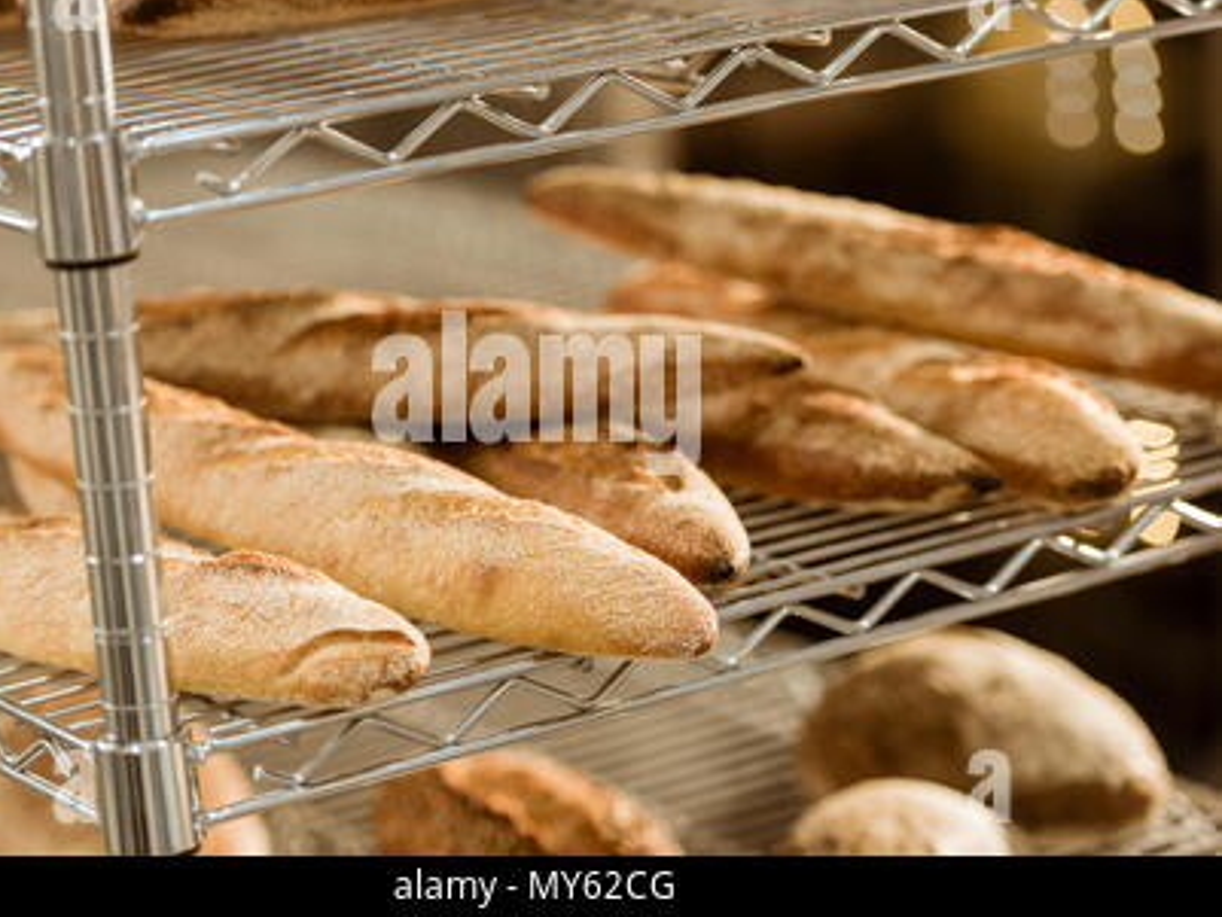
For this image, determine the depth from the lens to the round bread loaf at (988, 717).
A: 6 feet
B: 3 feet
A
